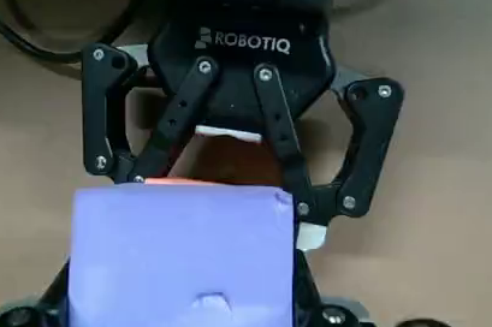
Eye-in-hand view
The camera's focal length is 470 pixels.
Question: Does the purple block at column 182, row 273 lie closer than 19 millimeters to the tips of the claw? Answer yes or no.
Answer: no

